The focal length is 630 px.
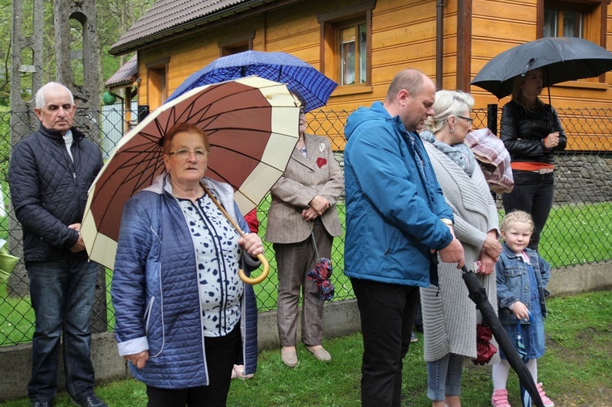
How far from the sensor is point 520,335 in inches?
156

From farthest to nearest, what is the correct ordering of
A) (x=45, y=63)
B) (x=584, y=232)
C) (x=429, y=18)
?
(x=45, y=63), (x=429, y=18), (x=584, y=232)

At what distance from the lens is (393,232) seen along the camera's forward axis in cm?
315

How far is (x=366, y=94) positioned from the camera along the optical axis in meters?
12.2

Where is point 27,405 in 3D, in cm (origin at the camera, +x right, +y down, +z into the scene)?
(-180, 131, 409)

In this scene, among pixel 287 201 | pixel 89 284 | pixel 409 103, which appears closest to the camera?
pixel 409 103

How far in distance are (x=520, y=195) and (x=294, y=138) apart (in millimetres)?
2816

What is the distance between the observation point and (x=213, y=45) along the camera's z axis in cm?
1666

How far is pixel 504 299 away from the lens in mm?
3933

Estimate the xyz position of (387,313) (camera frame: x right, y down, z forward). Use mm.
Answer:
(413, 560, 3212)

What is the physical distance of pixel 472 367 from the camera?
16.1ft

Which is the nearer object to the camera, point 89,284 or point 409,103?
point 409,103

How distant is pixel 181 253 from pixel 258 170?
2.58ft

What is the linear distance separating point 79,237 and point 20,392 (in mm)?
1279

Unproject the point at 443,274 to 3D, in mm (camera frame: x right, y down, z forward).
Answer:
(835, 428, 3830)

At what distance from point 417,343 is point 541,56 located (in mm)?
2580

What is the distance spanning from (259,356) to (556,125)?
10.5 ft

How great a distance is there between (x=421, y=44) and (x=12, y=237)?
24.7 ft

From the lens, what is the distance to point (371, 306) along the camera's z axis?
3.23 meters

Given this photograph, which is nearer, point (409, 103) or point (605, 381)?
point (409, 103)

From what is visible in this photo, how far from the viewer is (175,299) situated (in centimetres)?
271

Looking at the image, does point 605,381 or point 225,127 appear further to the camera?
point 605,381

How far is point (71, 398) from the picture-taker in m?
4.14
